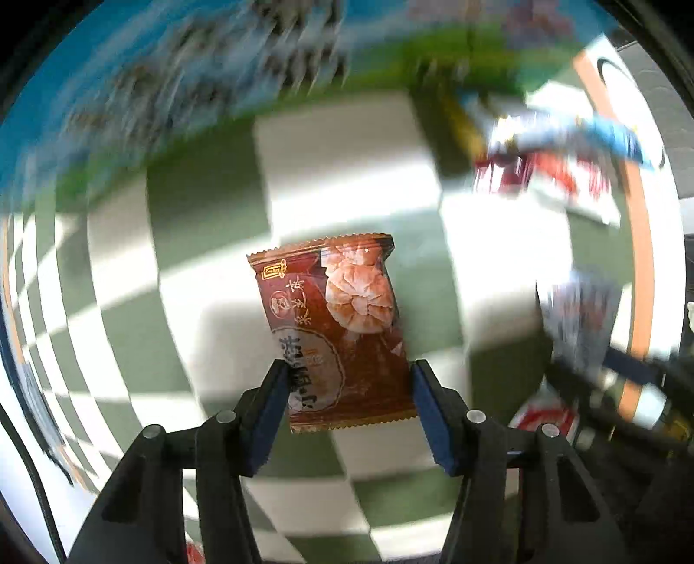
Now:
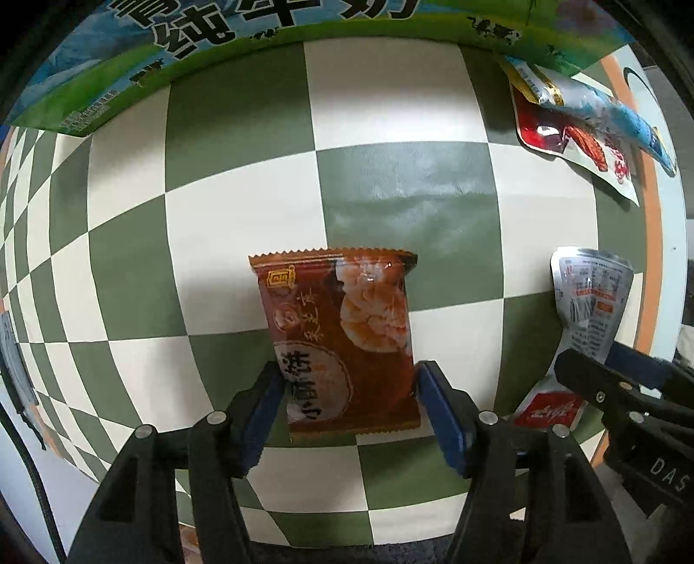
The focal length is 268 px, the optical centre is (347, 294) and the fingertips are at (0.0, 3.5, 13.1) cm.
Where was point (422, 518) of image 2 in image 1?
[419, 533]
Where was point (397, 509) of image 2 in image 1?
[399, 526]
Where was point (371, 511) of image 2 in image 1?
[371, 528]
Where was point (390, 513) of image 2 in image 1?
[389, 529]
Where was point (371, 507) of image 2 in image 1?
[370, 525]
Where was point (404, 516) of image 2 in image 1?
[405, 532]
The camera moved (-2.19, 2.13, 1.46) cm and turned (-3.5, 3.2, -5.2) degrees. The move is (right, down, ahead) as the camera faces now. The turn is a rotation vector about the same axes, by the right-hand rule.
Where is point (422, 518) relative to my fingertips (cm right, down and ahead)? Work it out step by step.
In image 1: (419, 533)
Lens distortion: too large to triangulate
Estimated depth ≈ 13.9 cm
Right of the camera ≈ 5.5 cm
Down from the camera ≈ 16.6 cm
Offset = (right, down, depth) - fingertips = (5.5, 16.6, 13.9) - (0.0, 3.5, 13.1) = (5.5, 13.1, 0.8) cm
Would closing now pinch that exact spot? no
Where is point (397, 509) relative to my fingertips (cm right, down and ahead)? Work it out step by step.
In image 1: (399, 526)
Lens distortion: too large to triangulate
Estimated depth ≈ 13.6 cm
Right of the camera ≈ 3.4 cm
Down from the camera ≈ 14.7 cm
Offset = (right, down, depth) - fingertips = (3.4, 14.7, 13.6) - (0.0, 3.5, 13.1) = (3.4, 11.2, 0.5) cm
Would closing now pinch that exact spot? no
